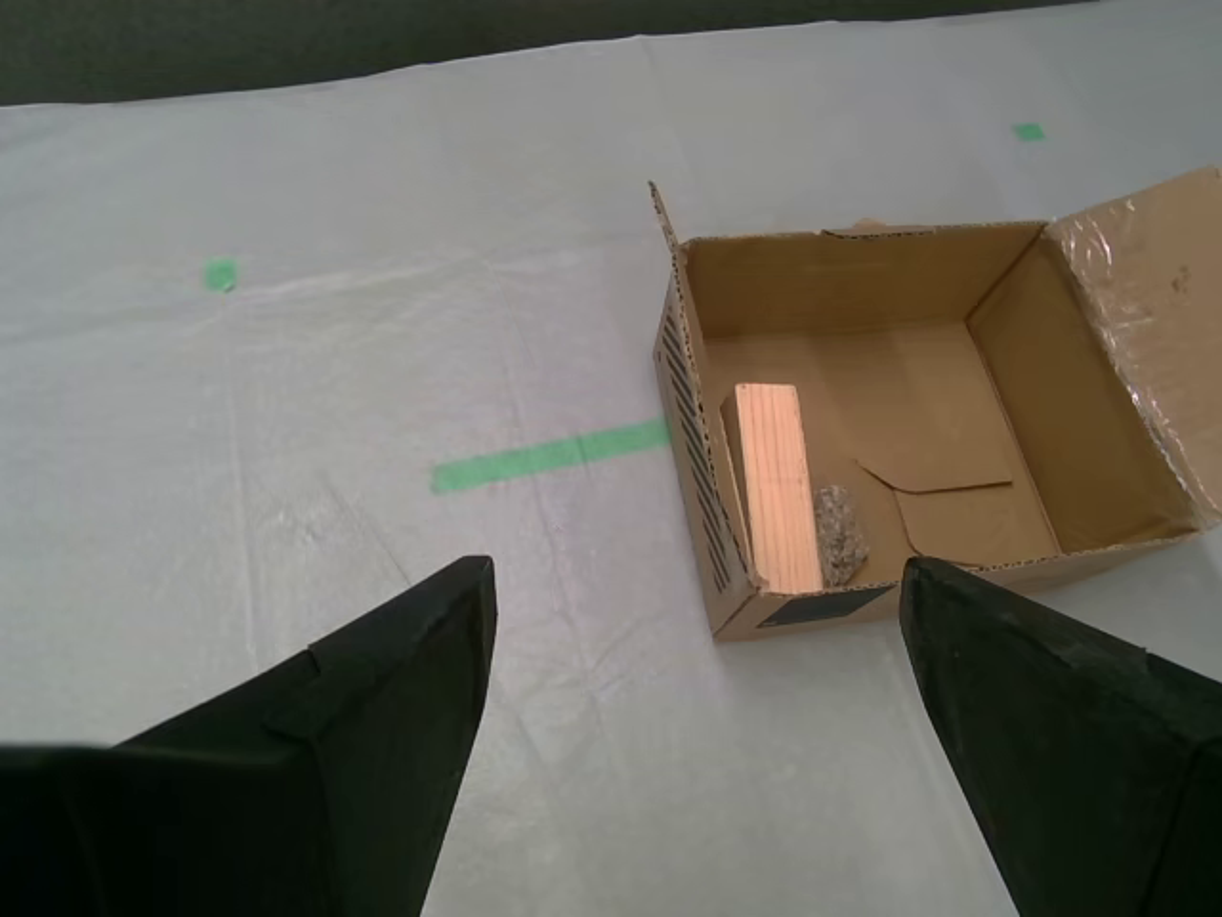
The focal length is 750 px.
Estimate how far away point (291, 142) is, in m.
0.551
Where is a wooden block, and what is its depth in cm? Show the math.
Position in the image: (760, 415)
Endpoints: (756, 384), (789, 593)
Size in the image = √((789 − 756)² + (593 − 384)²) = 212 px
True size ≈ 11.7 cm
Depth = focal length × true size ÷ size in the image = 750 × 11.7 ÷ 212 = 41.4 cm
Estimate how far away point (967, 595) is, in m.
0.089
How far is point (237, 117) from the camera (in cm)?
55.5
